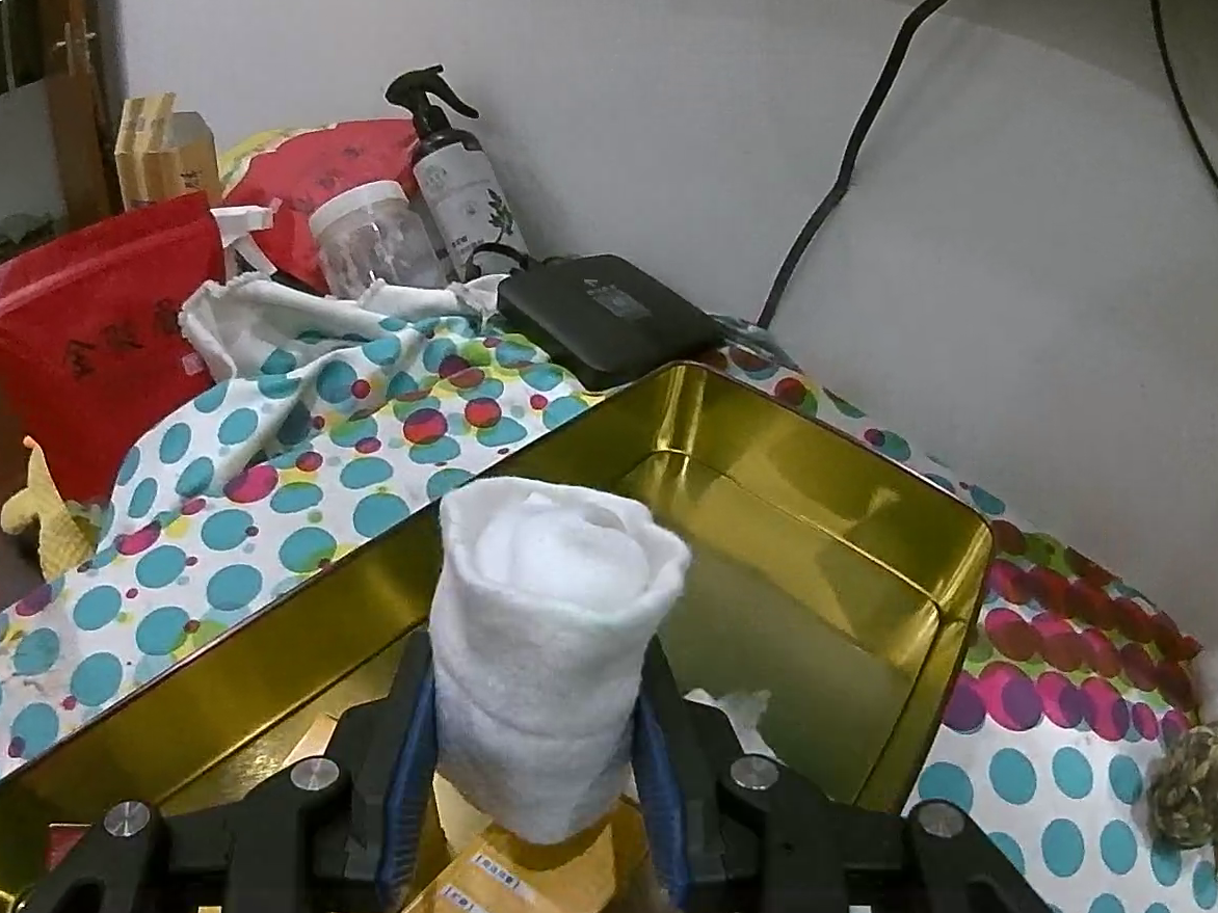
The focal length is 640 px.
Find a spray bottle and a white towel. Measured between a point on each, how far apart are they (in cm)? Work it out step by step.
Spray bottle: pixel (457, 180), depth ≈ 41.2 cm
White towel: pixel (555, 588), depth ≈ 9.0 cm
Offset across the image ≈ 23.9 cm
Depth offset = 41.2 - 9.0 = 32.2 cm
Total distance = sqrt(offset across the image^2 + depth offset^2) = sqrt(23.9^2 + 32.2^2) = 40.1 cm
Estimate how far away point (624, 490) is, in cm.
27.1
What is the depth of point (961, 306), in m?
0.266
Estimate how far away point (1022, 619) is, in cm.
22.3
